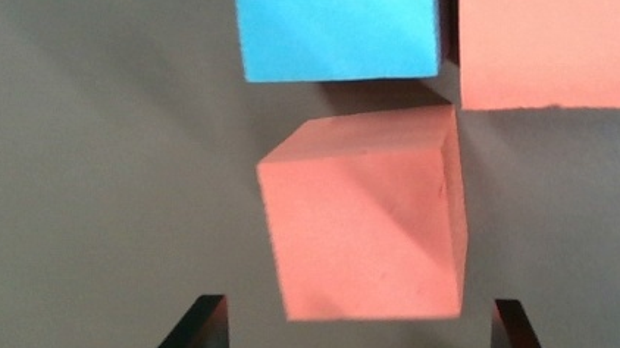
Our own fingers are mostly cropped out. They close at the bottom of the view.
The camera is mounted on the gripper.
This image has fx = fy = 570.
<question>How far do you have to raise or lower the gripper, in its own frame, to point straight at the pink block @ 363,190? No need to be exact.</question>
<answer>up 0.04 m</answer>
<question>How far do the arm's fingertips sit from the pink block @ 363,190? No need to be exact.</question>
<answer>about 0.04 m</answer>
